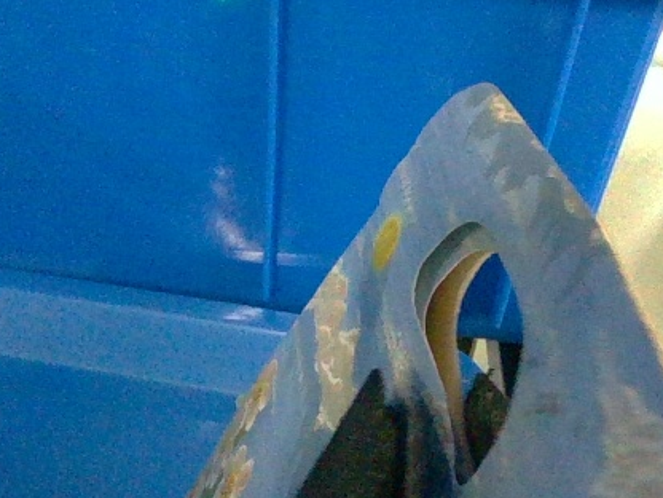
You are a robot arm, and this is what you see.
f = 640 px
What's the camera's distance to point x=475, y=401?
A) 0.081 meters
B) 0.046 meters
A
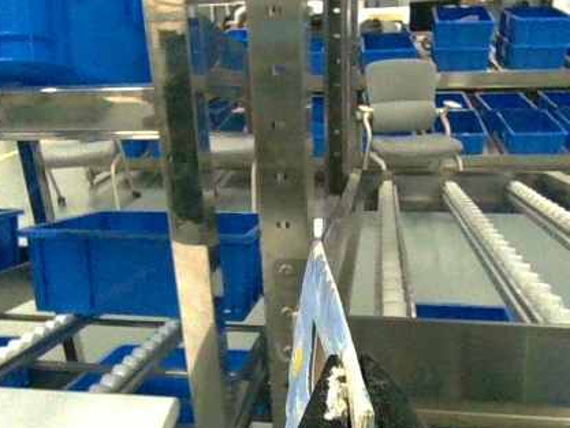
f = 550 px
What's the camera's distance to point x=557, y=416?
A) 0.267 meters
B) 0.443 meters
B
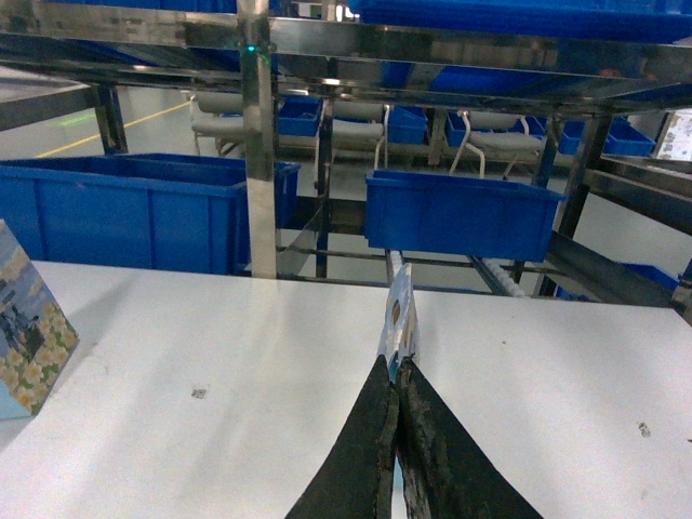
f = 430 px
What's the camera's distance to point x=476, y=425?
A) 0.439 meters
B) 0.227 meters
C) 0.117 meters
A
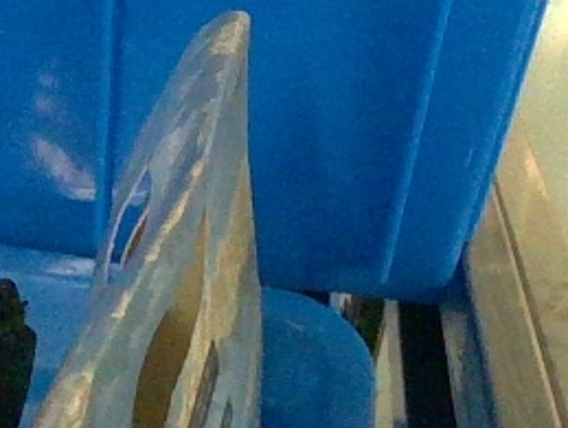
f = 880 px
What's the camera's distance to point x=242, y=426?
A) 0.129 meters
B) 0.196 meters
B
